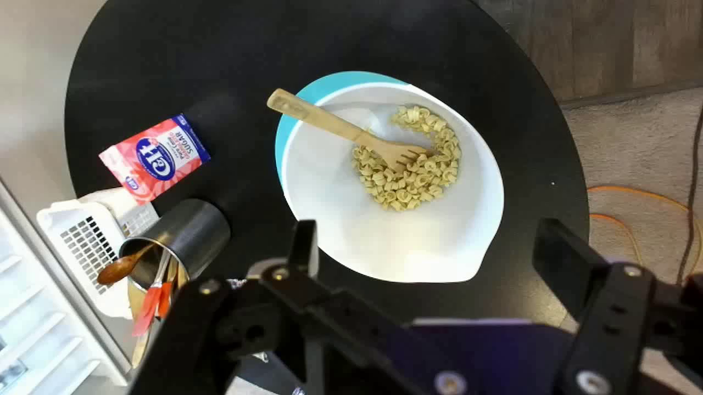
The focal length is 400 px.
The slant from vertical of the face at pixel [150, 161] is 1°.
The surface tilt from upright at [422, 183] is 81°.
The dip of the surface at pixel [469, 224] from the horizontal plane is 69°.
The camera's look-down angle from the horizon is 57°.
